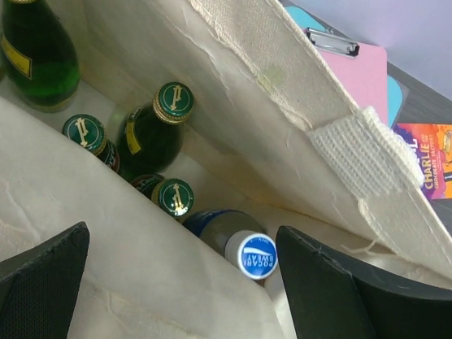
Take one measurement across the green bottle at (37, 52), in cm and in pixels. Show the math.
True size ≈ 6.2 cm
Opposite edges: (2, 59), (73, 45)
Size in pixels = √((73 − 2)² + (59 − 45)²) = 72 px
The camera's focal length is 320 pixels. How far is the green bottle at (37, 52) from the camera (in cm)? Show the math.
Depth = focal length × true size ÷ size in pixels = 320 × 6.2 ÷ 72 = 27.6 cm
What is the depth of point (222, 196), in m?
0.419
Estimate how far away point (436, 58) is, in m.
0.510
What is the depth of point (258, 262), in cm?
20.2
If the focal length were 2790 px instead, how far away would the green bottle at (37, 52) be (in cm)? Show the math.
Depth = focal length × true size ÷ size in pixels = 2790 × 6.2 ÷ 72 = 240.2 cm
